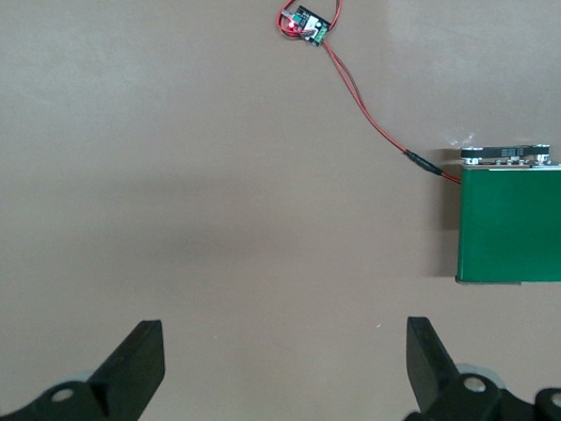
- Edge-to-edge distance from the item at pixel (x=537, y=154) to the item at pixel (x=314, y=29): 22.7 cm
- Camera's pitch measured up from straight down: 16 deg
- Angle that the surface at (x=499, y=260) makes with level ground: 2 deg
